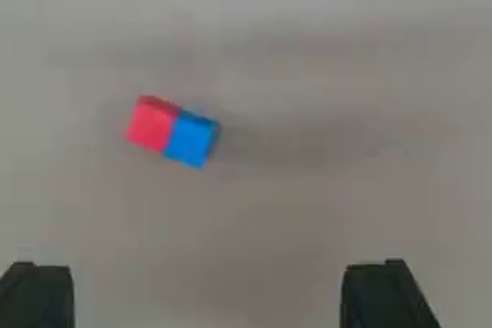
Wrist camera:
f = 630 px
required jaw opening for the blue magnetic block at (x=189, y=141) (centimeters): 3.6
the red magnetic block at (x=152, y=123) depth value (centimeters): 53.9
